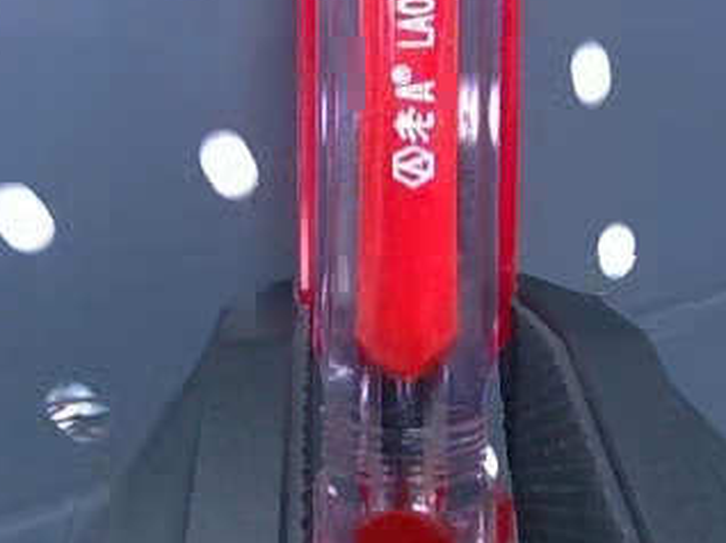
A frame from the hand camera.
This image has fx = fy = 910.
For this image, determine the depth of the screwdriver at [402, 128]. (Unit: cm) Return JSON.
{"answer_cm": 8.5}
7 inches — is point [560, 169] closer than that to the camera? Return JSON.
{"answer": true}
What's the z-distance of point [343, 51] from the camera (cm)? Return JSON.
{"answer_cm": 8.6}
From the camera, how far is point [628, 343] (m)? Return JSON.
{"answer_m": 0.083}
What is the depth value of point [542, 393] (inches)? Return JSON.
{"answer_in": 3.3}
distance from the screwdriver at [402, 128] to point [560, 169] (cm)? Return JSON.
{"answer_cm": 3.9}
